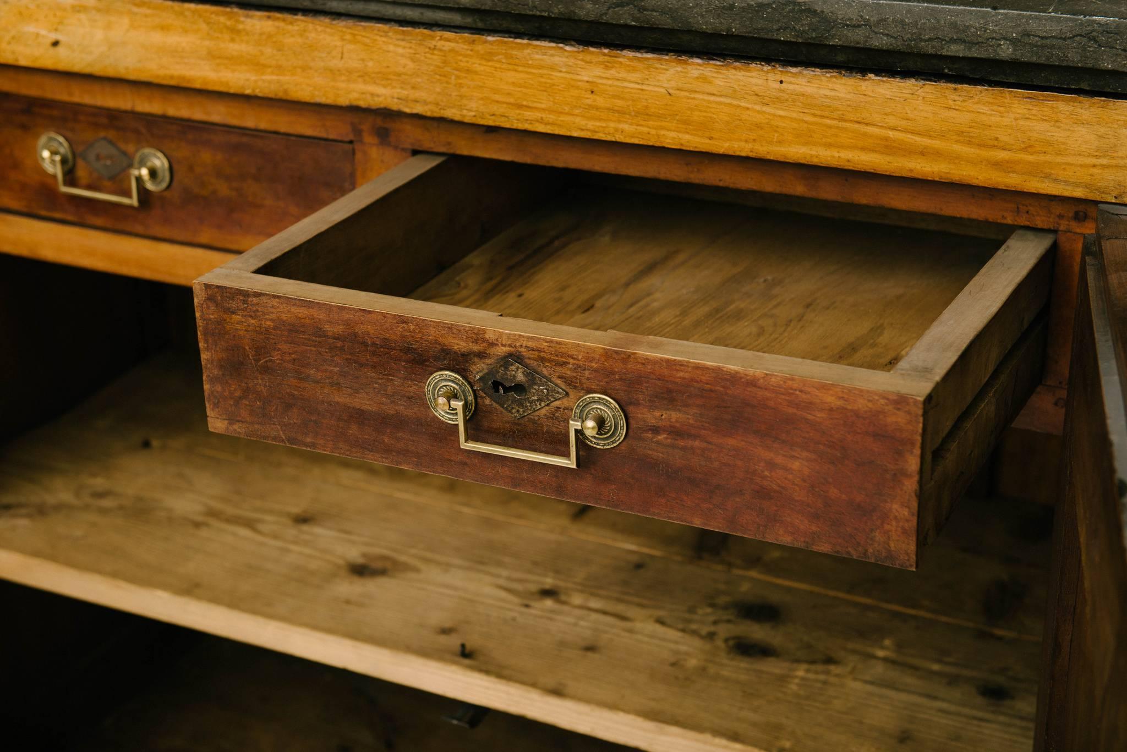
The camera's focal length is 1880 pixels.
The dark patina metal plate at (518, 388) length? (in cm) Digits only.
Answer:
5
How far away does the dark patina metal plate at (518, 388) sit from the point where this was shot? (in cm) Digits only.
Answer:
105
